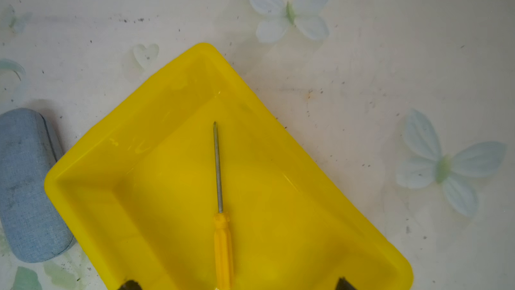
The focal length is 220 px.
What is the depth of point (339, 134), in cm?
23.7
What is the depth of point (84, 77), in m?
0.263
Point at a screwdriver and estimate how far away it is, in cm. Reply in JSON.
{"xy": [222, 231], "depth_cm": 21.8}
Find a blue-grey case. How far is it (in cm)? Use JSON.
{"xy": [23, 185], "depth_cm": 21.8}
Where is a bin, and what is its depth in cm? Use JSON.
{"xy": [300, 231], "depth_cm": 22.2}
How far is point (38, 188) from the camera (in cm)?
21.9
